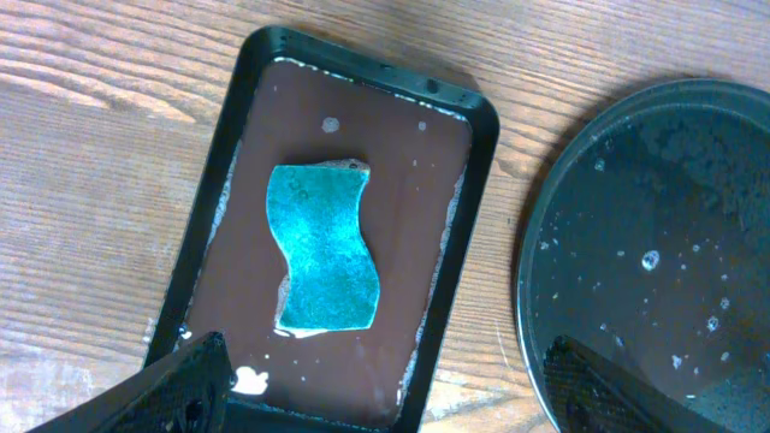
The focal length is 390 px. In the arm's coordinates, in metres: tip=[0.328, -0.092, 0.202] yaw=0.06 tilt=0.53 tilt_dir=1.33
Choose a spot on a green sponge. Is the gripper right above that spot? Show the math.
Green sponge: at (330, 301)
Where the gripper would land: (341, 275)
Offset right in the picture ≈ -0.007 m
Offset up in the picture ≈ -0.019 m
Picture right, in the arm's axes = (cos(yaw), sin(yaw)) = (cos(0.06), sin(0.06)) = (0.998, 0.060)
Picture up, in the arm's axes = (-sin(yaw), cos(yaw)) = (-0.060, 0.998)
Move = offset right · picture right + offset up · picture up = -0.007 · (0.998, 0.060) + (-0.019) · (-0.060, 0.998) = (-0.006, -0.019) m
Goal = tip + move = (0.328, -0.092) + (-0.006, -0.019) = (0.322, -0.111) m
Length of the move = √((-0.006)² + (-0.019)²) = 0.01992 m
Lined up (within 0.02 m)? 0.01992 < 0.02, so yes
